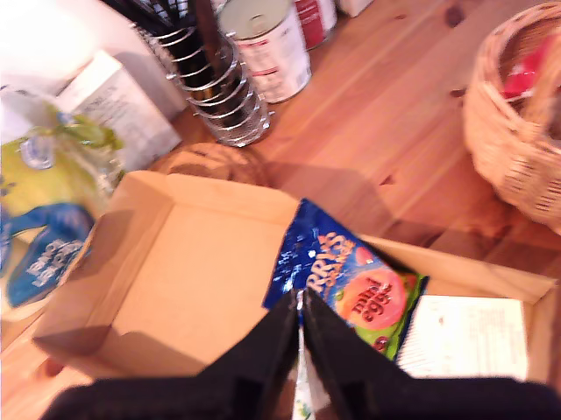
> Estimate the distance from the camera to the spot at (x=486, y=339). (in mm)
about 371 millimetres
> Estimate the distance from the camera to the spot at (x=367, y=90). (in mm)
about 541 millimetres
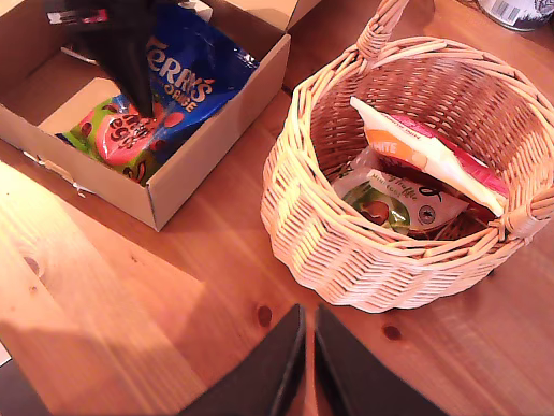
> Estimate the distance from the camera to the spot at (x=508, y=85). (in mm)
about 371 millimetres
> Estimate the distance from the camera to the spot at (x=68, y=37). (in mm)
about 491 millimetres
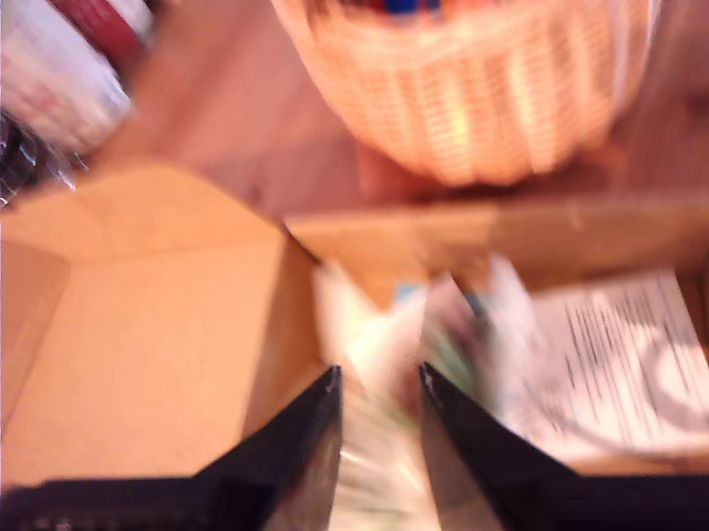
> Estimate the distance from the camera to the spot at (x=72, y=398). (in mm)
about 280 millimetres
> Estimate the distance from the camera to the spot at (x=174, y=56). (in mm)
about 497 millimetres
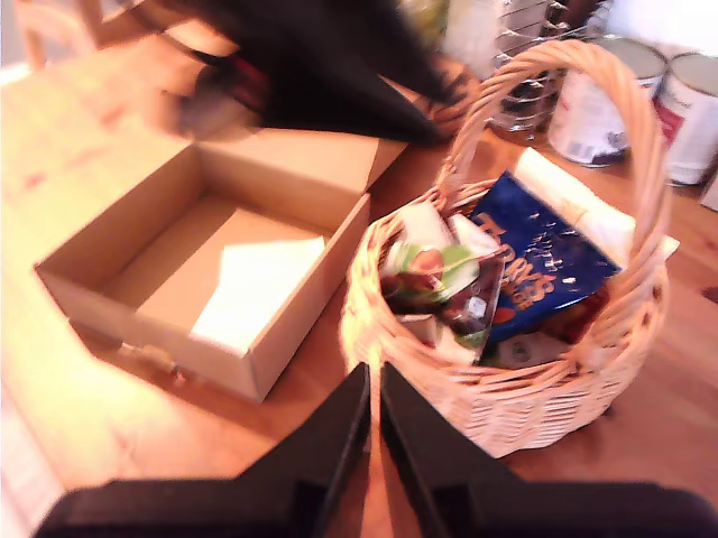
> Estimate the distance from the camera to the spot at (x=235, y=203). (in mm)
about 561 millimetres
> Estimate the distance from the camera to the spot at (x=36, y=358). (in mm)
about 427 millimetres
